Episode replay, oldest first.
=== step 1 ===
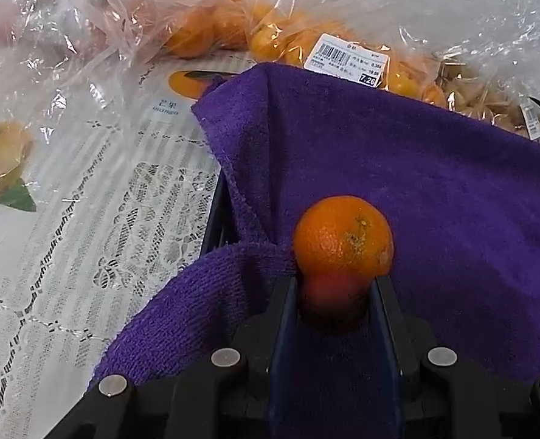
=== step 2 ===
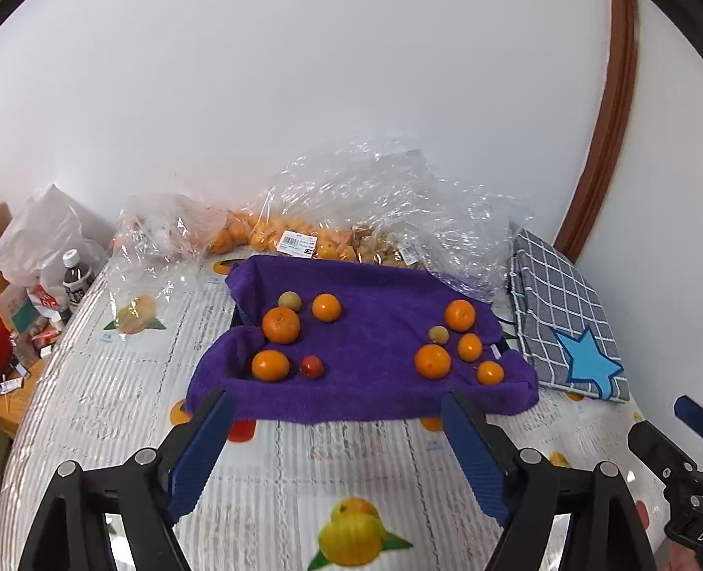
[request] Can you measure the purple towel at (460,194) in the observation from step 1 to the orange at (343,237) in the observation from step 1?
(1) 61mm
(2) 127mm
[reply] (2)
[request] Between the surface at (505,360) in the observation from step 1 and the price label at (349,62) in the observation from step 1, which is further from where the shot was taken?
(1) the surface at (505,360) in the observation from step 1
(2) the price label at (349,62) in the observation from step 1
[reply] (2)
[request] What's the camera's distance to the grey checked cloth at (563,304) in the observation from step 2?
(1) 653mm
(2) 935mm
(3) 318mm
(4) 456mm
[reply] (4)
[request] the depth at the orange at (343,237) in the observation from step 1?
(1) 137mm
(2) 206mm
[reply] (1)
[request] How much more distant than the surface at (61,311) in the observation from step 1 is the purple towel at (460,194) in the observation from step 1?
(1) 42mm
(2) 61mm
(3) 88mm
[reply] (3)
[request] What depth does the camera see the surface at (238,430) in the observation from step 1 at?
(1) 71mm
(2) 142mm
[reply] (1)
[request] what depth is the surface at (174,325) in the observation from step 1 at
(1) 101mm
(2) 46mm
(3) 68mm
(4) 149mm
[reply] (1)
